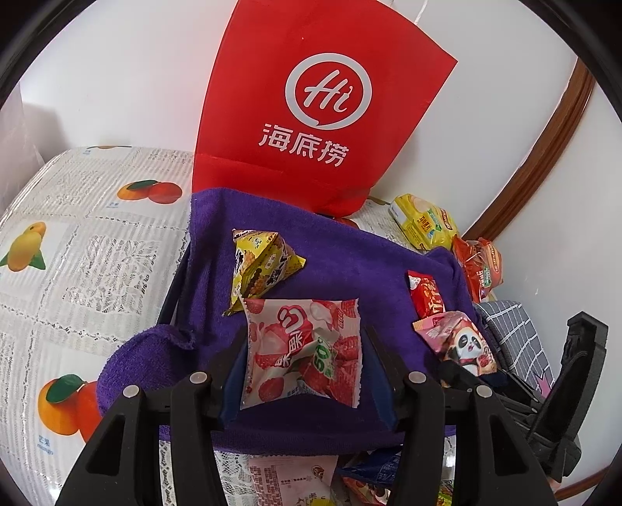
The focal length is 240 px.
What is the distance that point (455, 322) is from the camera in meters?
0.202

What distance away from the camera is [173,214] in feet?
0.702

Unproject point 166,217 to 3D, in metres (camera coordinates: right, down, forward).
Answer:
(-0.141, -0.053, 0.208)

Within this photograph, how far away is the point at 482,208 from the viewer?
1.664ft

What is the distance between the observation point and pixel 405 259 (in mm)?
274

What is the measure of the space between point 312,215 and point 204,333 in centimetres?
15.3

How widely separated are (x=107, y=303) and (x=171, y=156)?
246 millimetres

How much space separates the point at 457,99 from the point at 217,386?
0.492m

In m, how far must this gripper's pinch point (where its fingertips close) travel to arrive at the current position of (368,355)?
0.044

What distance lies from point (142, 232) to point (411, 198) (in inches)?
15.61

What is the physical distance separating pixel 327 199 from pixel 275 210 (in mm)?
91

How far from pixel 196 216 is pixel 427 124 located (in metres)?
0.393

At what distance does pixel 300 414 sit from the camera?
0.140m

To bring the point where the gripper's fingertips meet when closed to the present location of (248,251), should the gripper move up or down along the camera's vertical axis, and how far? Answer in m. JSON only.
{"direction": "up", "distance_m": 0.047}

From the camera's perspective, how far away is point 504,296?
0.484 metres

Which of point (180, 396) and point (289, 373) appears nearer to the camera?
point (180, 396)

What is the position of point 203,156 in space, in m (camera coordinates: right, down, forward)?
(-0.110, -0.121, 0.218)

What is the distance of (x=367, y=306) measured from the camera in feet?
0.752

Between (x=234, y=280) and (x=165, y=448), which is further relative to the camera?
(x=234, y=280)

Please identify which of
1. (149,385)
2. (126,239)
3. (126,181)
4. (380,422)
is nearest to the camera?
(149,385)

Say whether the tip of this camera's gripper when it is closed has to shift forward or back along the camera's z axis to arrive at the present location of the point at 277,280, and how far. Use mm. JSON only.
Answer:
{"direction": "forward", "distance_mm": 50}

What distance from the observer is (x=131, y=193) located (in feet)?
0.681

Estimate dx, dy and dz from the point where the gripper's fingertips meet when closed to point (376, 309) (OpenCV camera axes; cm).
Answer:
(7.1, 0.5, 10.1)

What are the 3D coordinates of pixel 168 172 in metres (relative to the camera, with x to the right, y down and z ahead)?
(-0.180, -0.128, 0.257)

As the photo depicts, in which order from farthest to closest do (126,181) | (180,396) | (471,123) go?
(471,123) > (126,181) > (180,396)

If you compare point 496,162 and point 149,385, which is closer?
point 149,385

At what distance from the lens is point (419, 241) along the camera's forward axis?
35.3cm
